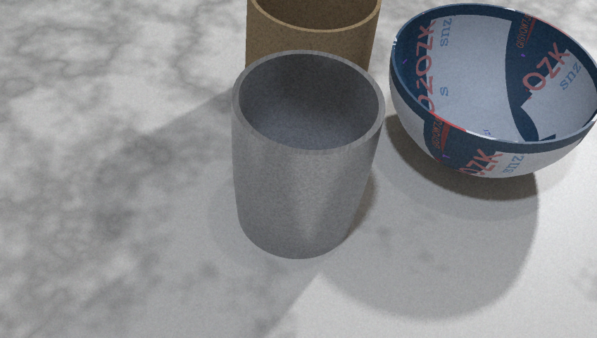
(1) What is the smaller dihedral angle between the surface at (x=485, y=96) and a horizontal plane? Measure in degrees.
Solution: 40
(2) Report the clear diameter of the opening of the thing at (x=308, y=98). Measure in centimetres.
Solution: 5.0
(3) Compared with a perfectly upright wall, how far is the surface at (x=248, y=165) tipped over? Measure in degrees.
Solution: 1
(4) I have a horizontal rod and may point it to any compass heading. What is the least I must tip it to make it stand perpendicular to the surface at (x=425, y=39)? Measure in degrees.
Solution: 15
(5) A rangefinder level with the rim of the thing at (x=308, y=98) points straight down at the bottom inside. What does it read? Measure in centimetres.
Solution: 6.0
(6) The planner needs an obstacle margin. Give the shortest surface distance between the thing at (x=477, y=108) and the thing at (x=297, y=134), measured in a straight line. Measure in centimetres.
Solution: 2.3
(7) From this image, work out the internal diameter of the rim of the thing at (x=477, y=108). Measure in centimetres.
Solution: 8.8
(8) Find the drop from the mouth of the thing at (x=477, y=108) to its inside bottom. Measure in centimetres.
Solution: 4.2
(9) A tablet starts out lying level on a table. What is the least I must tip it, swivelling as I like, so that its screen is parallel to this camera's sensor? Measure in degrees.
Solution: 42
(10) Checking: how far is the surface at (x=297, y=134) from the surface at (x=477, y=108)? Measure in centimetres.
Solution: 10.1
